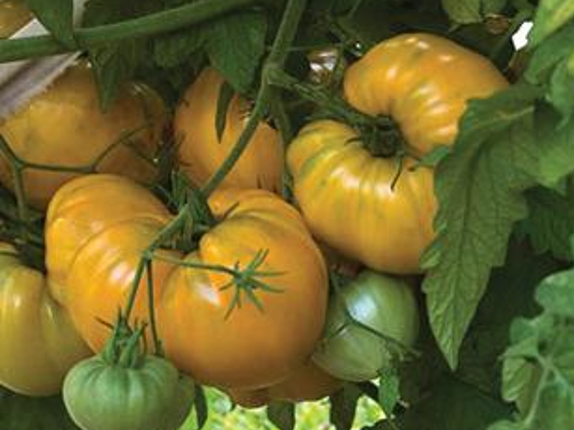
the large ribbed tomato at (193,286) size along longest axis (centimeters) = 11.7
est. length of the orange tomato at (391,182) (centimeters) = 9.6
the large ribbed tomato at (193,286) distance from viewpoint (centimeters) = 108.4
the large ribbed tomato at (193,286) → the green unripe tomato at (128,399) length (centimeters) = 5.3
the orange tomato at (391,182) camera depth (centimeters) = 109.2
